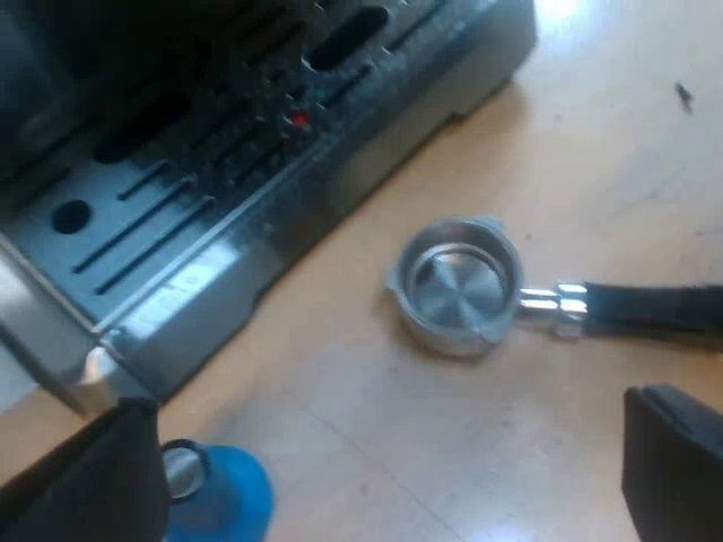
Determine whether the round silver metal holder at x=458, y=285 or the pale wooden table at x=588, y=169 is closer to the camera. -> the round silver metal holder
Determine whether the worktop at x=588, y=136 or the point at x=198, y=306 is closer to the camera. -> the point at x=198, y=306
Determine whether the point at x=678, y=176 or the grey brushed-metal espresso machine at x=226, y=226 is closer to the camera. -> the grey brushed-metal espresso machine at x=226, y=226
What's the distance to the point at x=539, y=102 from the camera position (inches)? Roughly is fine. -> approximately 16 inches
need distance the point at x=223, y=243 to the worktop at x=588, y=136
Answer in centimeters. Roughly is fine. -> approximately 22 centimeters
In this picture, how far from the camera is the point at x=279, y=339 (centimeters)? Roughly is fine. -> approximately 34 centimeters
